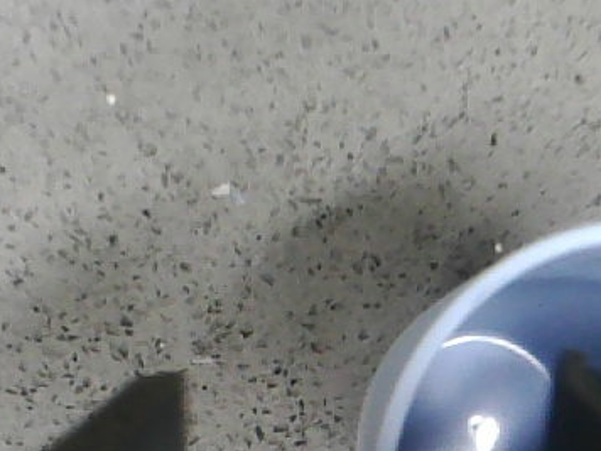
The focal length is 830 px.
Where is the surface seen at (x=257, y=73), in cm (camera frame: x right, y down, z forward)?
(-1.1, -3.8, 21.2)

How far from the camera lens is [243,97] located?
8.29 inches

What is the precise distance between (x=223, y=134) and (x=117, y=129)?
0.026 m

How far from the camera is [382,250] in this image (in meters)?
0.208

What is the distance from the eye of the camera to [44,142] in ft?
0.679

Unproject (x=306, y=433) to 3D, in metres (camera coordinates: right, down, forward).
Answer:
(0.001, 0.050, 0.201)

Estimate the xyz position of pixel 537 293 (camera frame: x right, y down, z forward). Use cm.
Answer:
(5.1, 1.5, 17.7)

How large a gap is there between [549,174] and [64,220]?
0.121m

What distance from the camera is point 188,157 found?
0.208 metres

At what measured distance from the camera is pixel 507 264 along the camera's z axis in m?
0.142

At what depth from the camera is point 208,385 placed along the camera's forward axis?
20.2 centimetres

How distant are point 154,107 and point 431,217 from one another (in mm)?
74

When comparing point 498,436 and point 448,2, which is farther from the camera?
point 448,2

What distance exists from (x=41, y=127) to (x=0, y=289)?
40 mm

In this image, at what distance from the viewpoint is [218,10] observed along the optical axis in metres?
0.213

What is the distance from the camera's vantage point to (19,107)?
20.8cm

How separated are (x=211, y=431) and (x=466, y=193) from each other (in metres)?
0.086

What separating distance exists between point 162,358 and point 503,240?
9.0 centimetres

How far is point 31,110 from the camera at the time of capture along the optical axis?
20.8 cm
